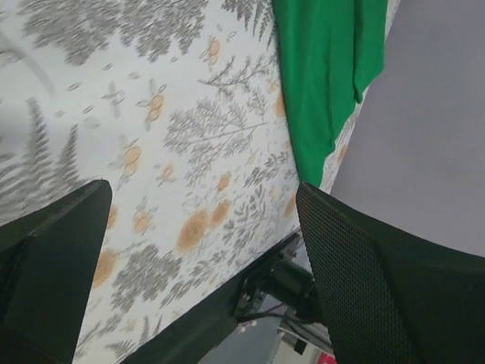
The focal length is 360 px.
sideways offset of the green t-shirt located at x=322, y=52 from fingertips (centimeters; use signs: + is right): 13.1
the green t-shirt approach depth from the gripper tips (centimeters): 25.3
